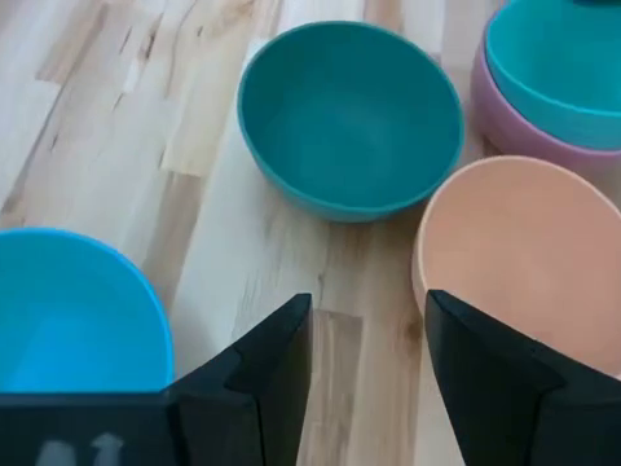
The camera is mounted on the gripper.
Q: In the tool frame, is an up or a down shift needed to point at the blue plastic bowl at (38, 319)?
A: Down.
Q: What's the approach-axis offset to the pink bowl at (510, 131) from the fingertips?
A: 21.9 cm.
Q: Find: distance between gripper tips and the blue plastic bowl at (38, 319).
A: 23.3 cm.
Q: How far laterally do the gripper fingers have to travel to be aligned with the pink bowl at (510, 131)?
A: 12.3 cm to the right.
